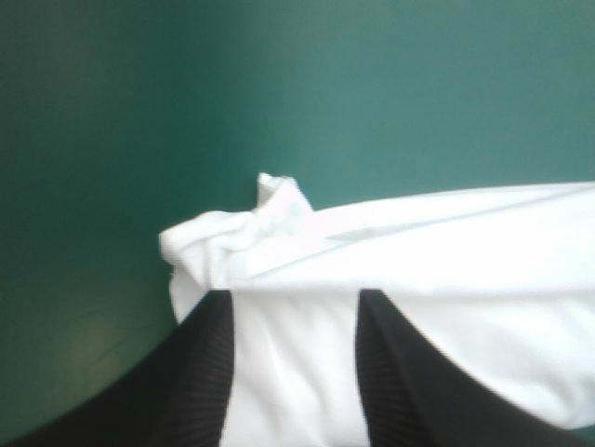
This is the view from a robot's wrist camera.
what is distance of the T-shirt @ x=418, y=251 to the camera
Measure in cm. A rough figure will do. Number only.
29
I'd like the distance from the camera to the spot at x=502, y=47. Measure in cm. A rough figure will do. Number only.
32
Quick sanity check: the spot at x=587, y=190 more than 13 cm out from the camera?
Yes
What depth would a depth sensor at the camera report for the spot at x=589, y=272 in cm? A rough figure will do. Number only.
29
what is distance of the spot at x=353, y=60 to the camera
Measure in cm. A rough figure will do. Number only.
32
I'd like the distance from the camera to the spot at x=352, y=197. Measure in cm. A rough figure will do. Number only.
31
